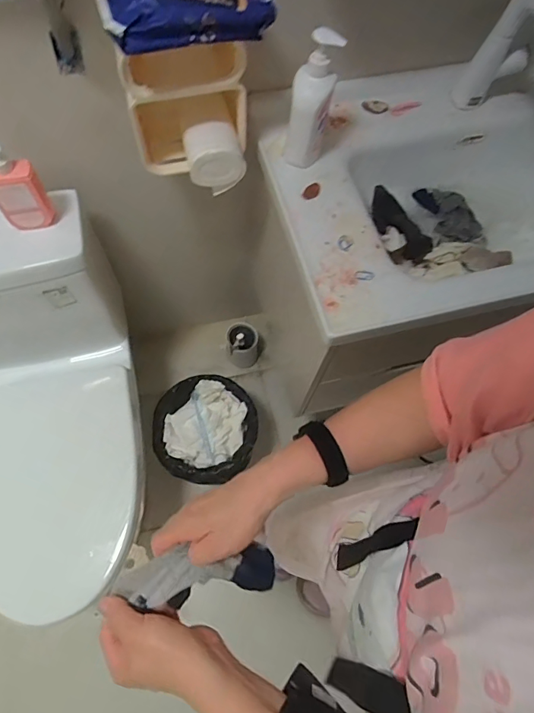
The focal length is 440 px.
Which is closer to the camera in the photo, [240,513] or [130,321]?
[240,513]

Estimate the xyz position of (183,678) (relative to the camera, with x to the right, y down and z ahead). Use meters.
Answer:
(-0.068, 0.257, 0.358)

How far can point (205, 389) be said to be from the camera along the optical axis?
1200mm

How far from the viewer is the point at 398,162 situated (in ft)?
2.937

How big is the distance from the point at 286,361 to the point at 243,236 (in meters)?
0.420

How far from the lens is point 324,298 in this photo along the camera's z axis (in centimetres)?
64.9

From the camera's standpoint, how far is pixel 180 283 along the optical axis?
131.2 cm

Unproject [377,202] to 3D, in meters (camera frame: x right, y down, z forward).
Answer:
(0.205, -0.289, 0.831)

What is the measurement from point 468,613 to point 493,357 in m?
0.175

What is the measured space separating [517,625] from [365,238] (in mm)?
569

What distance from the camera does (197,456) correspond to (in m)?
1.142

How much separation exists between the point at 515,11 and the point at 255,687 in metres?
0.995

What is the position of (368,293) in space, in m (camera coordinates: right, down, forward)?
(0.150, -0.095, 0.666)

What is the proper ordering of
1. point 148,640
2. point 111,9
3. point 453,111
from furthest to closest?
point 453,111 > point 111,9 > point 148,640

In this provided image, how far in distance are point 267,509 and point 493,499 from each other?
0.196m

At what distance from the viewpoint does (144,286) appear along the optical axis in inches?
50.38

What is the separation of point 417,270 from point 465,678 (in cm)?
62.8

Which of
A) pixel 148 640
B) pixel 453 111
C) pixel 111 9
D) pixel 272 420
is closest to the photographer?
pixel 148 640

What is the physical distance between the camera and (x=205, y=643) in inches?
15.04

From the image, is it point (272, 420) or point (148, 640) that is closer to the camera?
point (148, 640)

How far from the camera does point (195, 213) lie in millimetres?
1113

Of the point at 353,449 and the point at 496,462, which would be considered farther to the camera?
the point at 353,449

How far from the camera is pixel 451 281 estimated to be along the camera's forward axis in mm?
695
